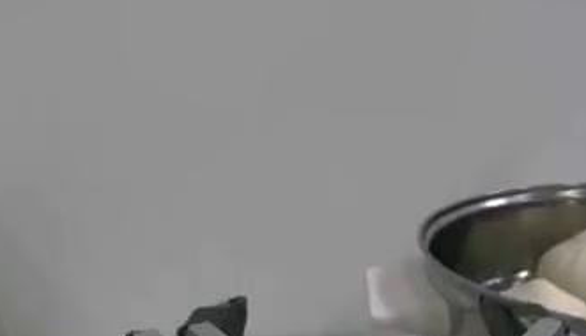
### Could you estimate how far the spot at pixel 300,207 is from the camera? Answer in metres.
It's roughly 0.682 metres from the lens.

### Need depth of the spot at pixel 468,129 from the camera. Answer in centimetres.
Approximately 66.0 centimetres.

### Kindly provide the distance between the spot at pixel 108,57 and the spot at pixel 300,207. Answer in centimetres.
Best guess: 27.1 centimetres.

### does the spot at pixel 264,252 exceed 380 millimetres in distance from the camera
yes

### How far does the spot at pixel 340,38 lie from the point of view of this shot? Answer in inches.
It's roughly 25.4 inches from the lens.

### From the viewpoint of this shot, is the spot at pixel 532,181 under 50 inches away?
yes

